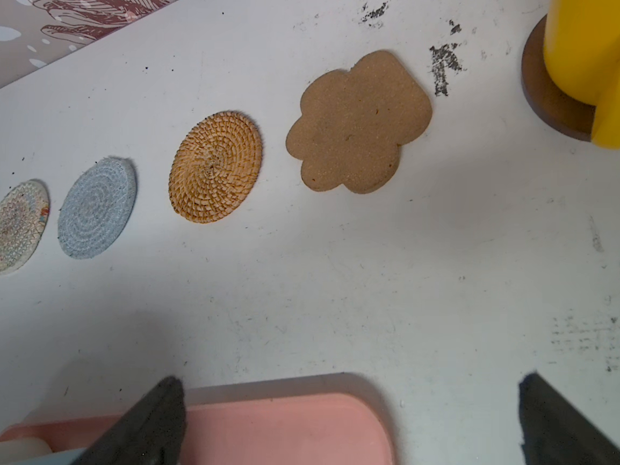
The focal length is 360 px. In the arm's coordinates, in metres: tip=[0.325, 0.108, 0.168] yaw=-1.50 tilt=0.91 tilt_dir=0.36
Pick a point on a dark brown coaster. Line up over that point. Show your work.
Dark brown coaster: pixel (557, 108)
Going straight down, the gripper lands at: (436, 369)
Error right in the picture ≈ 0.096 m
Error up in the picture ≈ 0.152 m
Picture right, in the arm's axes = (cos(yaw), sin(yaw)) = (cos(-1.50), sin(-1.50)) = (0.071, -0.997)
Picture up, in the arm's axes = (-sin(yaw), cos(yaw)) = (0.997, 0.071)
Move = error right × picture right + error up × picture up = 0.096 × (0.071, -0.997) + 0.152 × (0.997, 0.071) = (0.158, -0.085) m
New position = tip + move = (0.325, 0.108) + (0.158, -0.085) = (0.483, 0.023) m
Distance to move = √(0.158² + (-0.085)²) = 0.179 m
Lined up before the move (within 0.02 m)? 0.179 ≥ 0.02, so no
